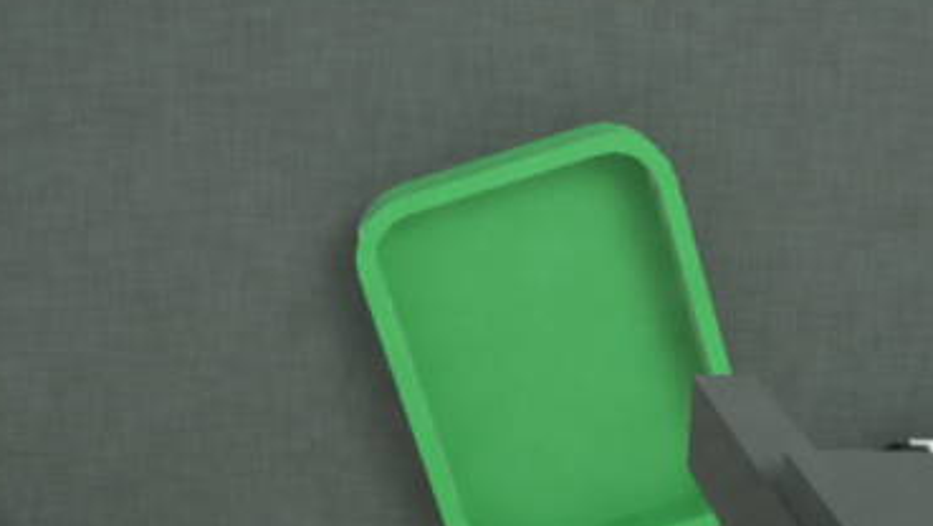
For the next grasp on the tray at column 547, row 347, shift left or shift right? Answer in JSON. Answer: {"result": "right"}
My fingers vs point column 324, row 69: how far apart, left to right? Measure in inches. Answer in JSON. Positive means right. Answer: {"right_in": -0.4}
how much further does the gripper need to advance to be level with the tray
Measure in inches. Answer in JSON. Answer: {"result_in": 5.4}
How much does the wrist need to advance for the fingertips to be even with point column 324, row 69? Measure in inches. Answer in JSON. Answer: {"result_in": 5.4}
